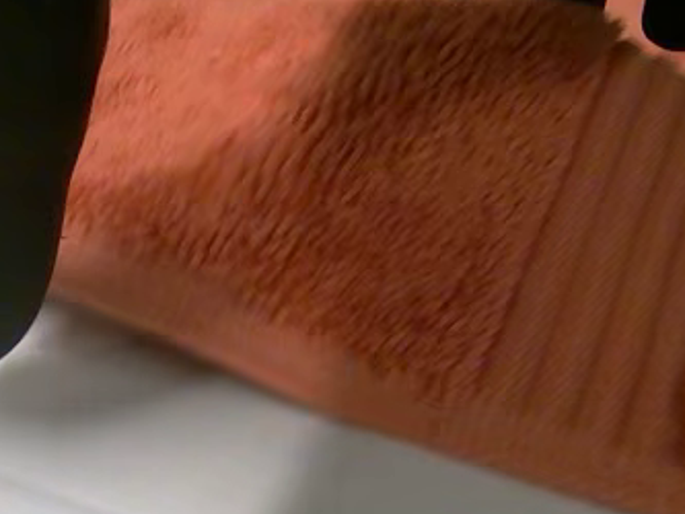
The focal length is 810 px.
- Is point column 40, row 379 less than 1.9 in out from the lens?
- No.
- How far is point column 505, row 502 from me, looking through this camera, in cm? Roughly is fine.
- 10 cm.
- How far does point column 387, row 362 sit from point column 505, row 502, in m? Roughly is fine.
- 0.03 m.
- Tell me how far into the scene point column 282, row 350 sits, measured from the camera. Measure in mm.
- 117 mm.
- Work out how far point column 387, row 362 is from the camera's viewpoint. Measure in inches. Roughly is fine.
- 4 in.
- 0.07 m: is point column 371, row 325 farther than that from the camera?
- Yes.
